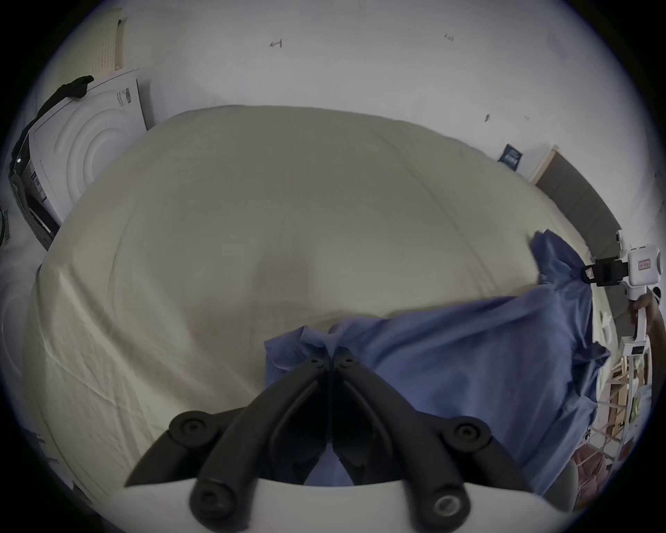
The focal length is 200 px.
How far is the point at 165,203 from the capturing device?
0.198 m

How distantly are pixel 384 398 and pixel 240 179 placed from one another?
0.286 metres

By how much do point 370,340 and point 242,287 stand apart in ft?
0.367

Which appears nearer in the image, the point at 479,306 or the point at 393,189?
the point at 479,306

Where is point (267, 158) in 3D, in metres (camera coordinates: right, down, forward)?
(-0.107, -0.175, 0.275)

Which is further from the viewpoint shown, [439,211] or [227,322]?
[439,211]

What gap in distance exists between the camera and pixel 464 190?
0.326 m

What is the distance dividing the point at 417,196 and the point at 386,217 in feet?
0.302

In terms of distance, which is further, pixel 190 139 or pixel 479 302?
pixel 190 139

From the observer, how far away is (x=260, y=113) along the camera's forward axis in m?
0.450

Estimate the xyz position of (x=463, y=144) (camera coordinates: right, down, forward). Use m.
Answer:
(0.575, -0.544, 0.635)

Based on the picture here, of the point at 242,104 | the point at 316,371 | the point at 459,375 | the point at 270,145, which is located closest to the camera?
the point at 316,371

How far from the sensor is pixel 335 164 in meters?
0.287

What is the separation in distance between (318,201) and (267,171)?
101 millimetres

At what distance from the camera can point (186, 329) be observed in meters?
0.127

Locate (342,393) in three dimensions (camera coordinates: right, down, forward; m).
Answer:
(0.004, 0.055, 0.075)

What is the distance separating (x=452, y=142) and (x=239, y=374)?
3.026 feet

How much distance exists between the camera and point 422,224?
0.235 m

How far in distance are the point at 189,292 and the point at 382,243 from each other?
0.642 ft

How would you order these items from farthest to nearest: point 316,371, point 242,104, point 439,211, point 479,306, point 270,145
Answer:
1. point 242,104
2. point 270,145
3. point 439,211
4. point 479,306
5. point 316,371

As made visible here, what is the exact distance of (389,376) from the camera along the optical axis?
0.124 meters

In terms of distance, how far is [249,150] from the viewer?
0.290 metres

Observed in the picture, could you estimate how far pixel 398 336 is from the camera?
5.55 inches
